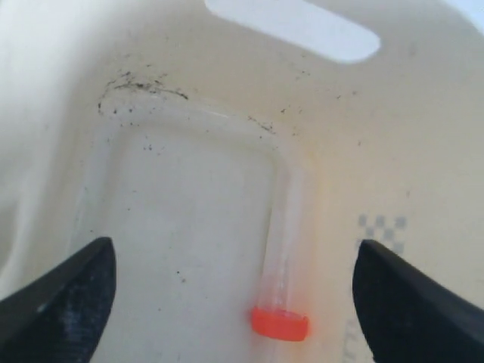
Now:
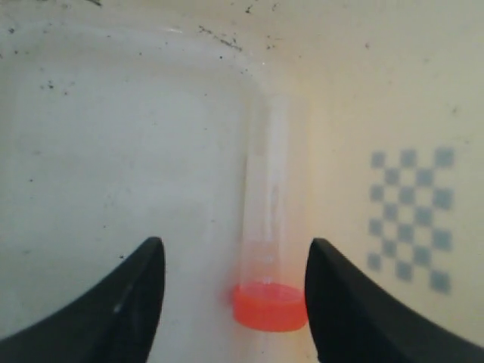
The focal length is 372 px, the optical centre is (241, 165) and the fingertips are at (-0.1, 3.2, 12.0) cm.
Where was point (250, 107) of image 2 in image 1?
[277, 174]
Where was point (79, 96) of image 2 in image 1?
[165, 156]
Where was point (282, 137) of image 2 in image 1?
[297, 198]
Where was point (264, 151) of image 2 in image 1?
[283, 207]
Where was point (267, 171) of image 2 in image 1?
[284, 222]
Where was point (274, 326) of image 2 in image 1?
[282, 336]
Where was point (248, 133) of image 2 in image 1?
[273, 192]
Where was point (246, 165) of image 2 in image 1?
[269, 216]
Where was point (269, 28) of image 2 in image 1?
[295, 123]
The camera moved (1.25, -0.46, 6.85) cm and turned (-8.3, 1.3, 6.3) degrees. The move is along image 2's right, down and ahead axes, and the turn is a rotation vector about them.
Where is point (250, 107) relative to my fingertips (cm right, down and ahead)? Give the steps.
Match in image 1: (277, 174)
Lens distortion: small
Without the rotation = (277, 174) rotated by (8.3, -1.3, -6.3) degrees = (267, 116)
Parallax in x = 267 − 250 = 17 px
Pixels from centre = 267 − 241 = 26 px
Depth = (focal length × move right − pixels from centre × move ahead) ÷ parallax = (372 × 1.25 − 26 × 6.85) ÷ 17 = (465 − 178.1) ÷ 17 = 286.9 ÷ 17 = 16.9 cm
Right of the camera = (x − centre x) × depth ÷ focal length = (250 − 241) × 16.9 ÷ 372 = 0.4 cm
Down from the camera = (y − centre y) × depth ÷ focal length = (107 − 165) × 16.9 ÷ 372 = -2.6 cm
Offset = (right, down, depth) − fingertips = (0.4, -2.6, 16.9) − (-0.1, 3.2, 12.0) = (0.5, -5.8, 4.9) cm
Would closing now pinch that exact spot? no
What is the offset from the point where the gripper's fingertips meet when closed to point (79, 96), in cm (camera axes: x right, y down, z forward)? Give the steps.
Match in image 1: (165, 156)
Lens distortion: small
Without the rotation = (165, 156) rotated by (8.3, -1.3, -6.3) degrees = (152, 111)
Parallax in x = 152 − 79 = 73 px
Pixels from centre = 152 − 241 = -89 px
Depth = (focal length × move right − pixels from centre × move ahead) ÷ parallax = (372 × 1.25 − (-89) × 6.85) ÷ 73 = (465 − (-609.65)) ÷ 73 = 1074.65 ÷ 73 = 14.7 cm
Right of the camera = (x − centre x) × depth ÷ focal length = (79 − 241) × 14.7 ÷ 372 = -6.4 cm
Down from the camera = (y − centre y) × depth ÷ focal length = (96 − 165) × 14.7 ÷ 372 = -2.7 cm
Offset = (right, down, depth) − fingertips = (-6.4, -2.7, 14.7) − (-0.1, 3.2, 12.0) = (-6.3, -5.9, 2.7) cm
Would closing now pinch that exact spot? no
